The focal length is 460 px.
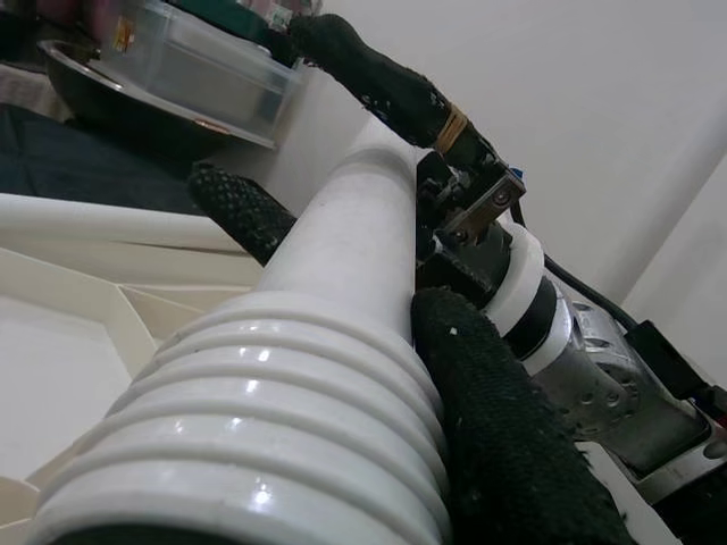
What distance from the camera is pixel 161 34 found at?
2.364 feet

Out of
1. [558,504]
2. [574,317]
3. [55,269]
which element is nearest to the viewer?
[558,504]

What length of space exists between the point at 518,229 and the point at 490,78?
51.8 cm

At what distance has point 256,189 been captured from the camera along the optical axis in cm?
14.3

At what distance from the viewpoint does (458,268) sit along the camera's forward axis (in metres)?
0.16

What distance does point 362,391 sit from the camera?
0.07 m

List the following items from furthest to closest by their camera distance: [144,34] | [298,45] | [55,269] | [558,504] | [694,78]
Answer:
[144,34], [694,78], [55,269], [298,45], [558,504]

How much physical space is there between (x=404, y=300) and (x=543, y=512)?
4.9 cm

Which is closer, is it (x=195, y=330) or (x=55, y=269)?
(x=195, y=330)

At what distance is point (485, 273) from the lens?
0.562ft

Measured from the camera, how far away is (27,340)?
0.888ft

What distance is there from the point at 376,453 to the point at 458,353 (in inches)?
0.88

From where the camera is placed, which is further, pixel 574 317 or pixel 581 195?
pixel 581 195

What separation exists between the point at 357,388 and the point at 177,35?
83.4cm

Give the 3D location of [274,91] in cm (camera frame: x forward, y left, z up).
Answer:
(86.4, 17.7, 34.1)

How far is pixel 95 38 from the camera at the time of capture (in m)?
0.80

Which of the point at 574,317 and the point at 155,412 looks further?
the point at 574,317

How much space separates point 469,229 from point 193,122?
0.76 m

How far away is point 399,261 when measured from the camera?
11.3 cm

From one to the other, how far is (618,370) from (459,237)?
0.10 meters

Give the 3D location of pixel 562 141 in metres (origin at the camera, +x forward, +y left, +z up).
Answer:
(0.573, -0.242, 0.164)

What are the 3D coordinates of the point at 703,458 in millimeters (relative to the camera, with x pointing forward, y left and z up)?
(207, -151, -83)

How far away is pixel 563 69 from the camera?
575mm
